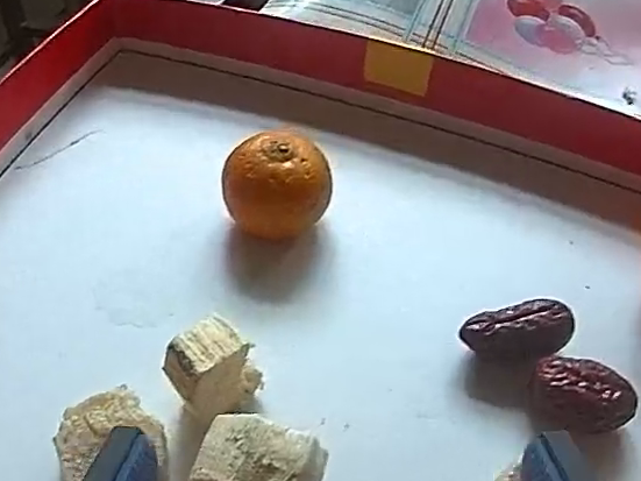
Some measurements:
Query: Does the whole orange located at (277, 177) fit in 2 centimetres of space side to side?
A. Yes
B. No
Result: B
